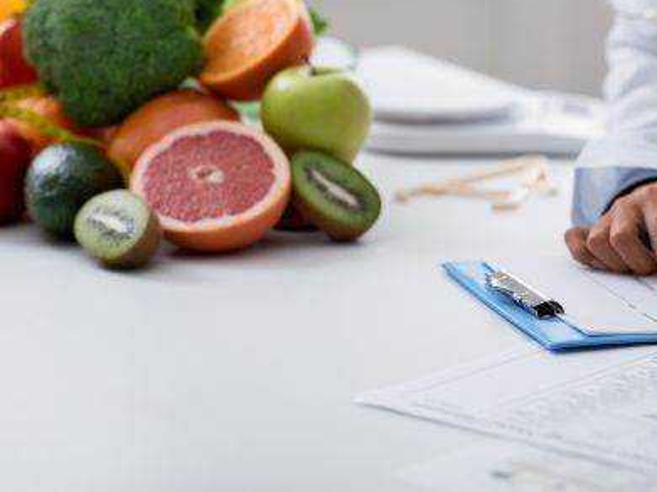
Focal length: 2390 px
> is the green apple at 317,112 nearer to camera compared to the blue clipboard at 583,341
Nope.
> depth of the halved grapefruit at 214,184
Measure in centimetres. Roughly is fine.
161 centimetres.
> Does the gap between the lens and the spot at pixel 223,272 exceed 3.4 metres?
Nope.
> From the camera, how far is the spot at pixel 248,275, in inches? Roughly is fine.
60 inches.
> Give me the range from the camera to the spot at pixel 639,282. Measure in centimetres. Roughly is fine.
146 centimetres.
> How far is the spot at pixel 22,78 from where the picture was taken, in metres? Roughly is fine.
1.74 metres.
